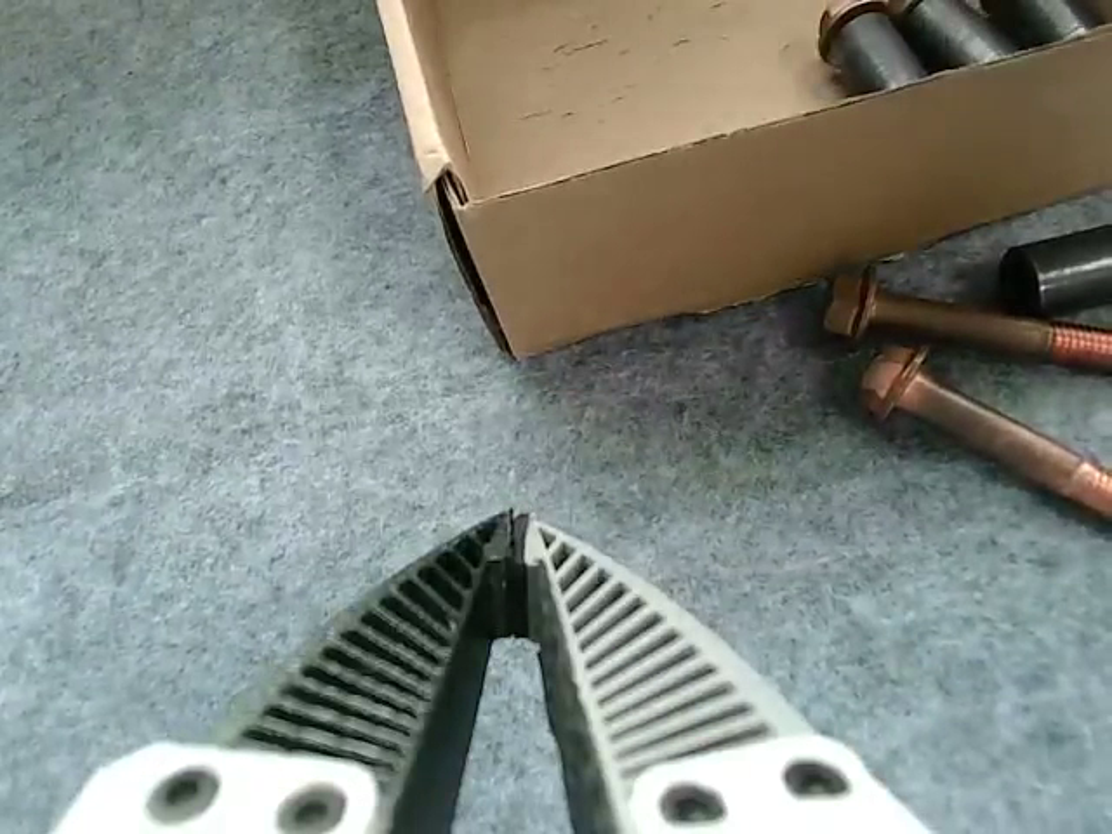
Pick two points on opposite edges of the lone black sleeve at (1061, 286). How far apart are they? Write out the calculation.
Actual size: about 1.7 cm
Edges: (1051, 239), (1068, 313)
Size in pixels = sqrt((1068 - 1051)^2 + (313 - 239)^2) = 76 px
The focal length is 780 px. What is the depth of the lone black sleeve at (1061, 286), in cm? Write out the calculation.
Distance = focal length * actual size / size in pixels = 780 * 1.7 / 76 = 17.4 cm
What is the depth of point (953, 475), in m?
0.169
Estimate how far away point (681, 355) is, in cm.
19.3
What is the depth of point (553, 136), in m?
0.231
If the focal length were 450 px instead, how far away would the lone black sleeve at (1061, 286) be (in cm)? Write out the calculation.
Distance = focal length * actual size / size in pixels = 450 * 1.7 / 76 = 10.1 cm
